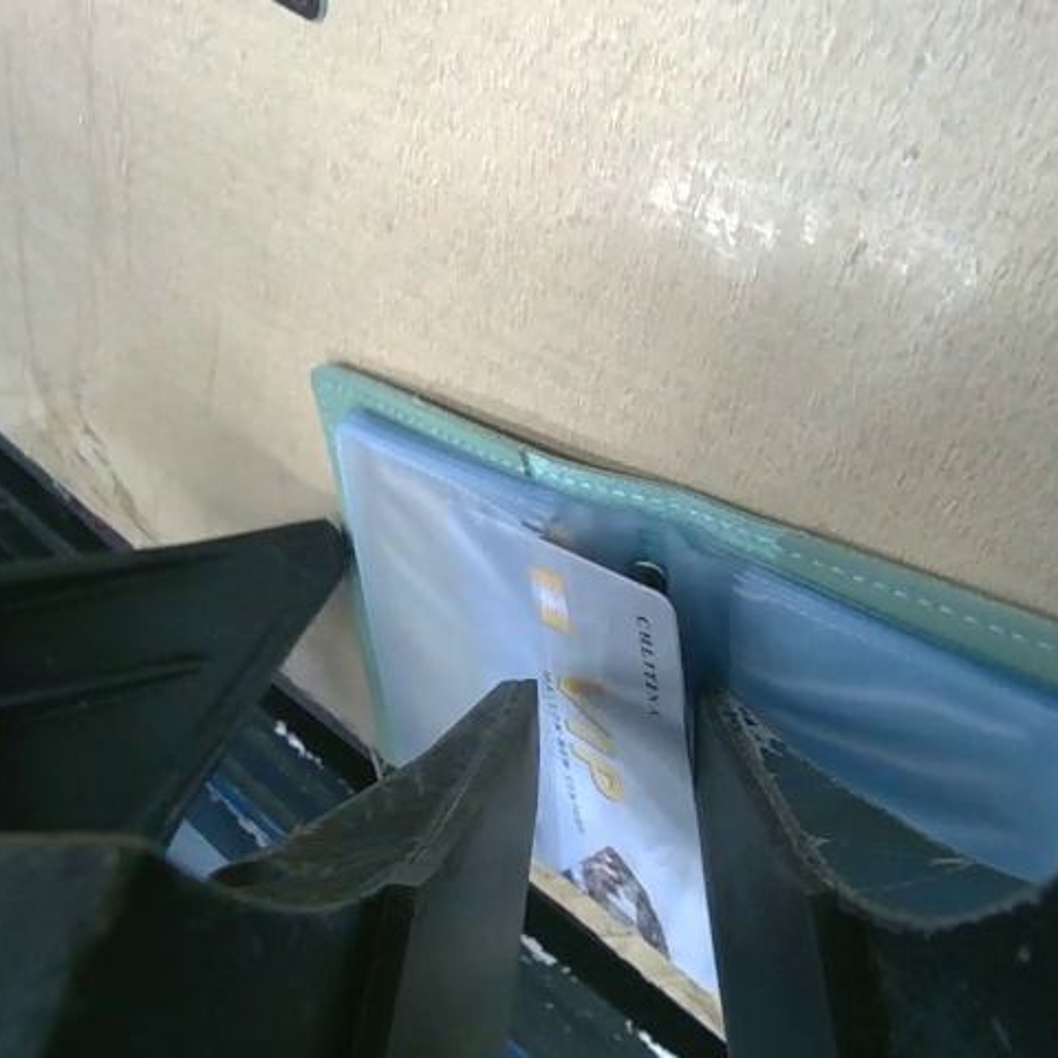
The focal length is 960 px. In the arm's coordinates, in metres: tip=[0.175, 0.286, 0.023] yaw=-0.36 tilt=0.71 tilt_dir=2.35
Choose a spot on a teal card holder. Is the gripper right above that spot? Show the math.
Teal card holder: pixel (995, 662)
Going straight down, the gripper lands at: (642, 685)
Offset right in the picture: about 0.049 m
Offset up in the picture: about 0.023 m
Picture right, in the arm's axes = (cos(yaw), sin(yaw)) = (cos(-0.36), sin(-0.36)) = (0.936, -0.352)
Picture up, in the arm's axes = (-sin(yaw), cos(yaw)) = (0.352, 0.936)
Move = offset right * picture right + offset up * picture up = 0.049 * (0.936, -0.352) + 0.023 * (0.352, 0.936) = (0.054, 0.004) m
New position = tip + move = (0.175, 0.286) + (0.054, 0.004) = (0.229, 0.290) m
Length of the move = sqrt(0.054^2 + 0.004^2) = 0.054 m
Lined up (within 0.02 m)? 0.054 >= 0.02, so no
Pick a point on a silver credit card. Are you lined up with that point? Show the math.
Silver credit card: pixel (609, 706)
Going straight down, the gripper lands at: (642, 685)
Offset right in the picture: about -0.008 m
Offset up in the picture: about -0.008 m
Picture right, in the arm's axes = (cos(yaw), sin(yaw)) = (cos(-0.36), sin(-0.36)) = (0.936, -0.352)
Picture up, in the arm's axes = (-sin(yaw), cos(yaw)) = (0.352, 0.936)
Move = offset right * picture right + offset up * picture up = -0.008 * (0.936, -0.352) + (-0.008) * (0.352, 0.936) = (-0.010, -0.005) m
New position = tip + move = (0.175, 0.286) + (-0.010, -0.005) = (0.165, 0.281) m
Length of the move = sqrt((-0.010)^2 + (-0.005)^2) = 0.011 m
Lined up (within 0.02 m)? 0.011 < 0.02, so yes
